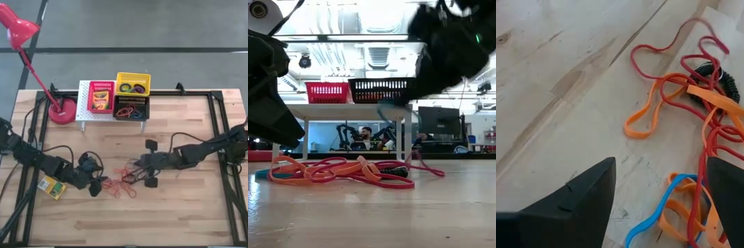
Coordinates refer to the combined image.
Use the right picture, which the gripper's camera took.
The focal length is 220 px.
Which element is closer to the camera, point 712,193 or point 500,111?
point 712,193

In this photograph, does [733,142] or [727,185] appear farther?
[733,142]

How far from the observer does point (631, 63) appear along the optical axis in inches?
7.96

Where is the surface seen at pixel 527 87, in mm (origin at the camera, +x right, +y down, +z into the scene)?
(-68, -27, 173)

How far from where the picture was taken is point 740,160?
167 mm

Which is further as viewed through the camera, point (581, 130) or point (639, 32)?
point (639, 32)

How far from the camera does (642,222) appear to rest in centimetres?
13.3

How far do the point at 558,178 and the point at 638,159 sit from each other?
0.174 feet

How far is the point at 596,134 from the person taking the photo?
16.2 cm

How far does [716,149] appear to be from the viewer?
16.6 centimetres

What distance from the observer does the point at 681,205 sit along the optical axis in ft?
0.453

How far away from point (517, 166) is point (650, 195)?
0.278ft

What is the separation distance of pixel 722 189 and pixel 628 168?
75 millimetres

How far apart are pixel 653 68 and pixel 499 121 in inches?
5.10

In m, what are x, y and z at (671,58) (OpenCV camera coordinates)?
(0.051, -0.063, 0.214)

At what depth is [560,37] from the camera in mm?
205

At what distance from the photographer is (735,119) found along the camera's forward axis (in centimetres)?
17.0

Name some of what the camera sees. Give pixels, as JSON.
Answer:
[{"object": "black ring", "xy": [718, 77]}, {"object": "blue band", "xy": [661, 204]}]
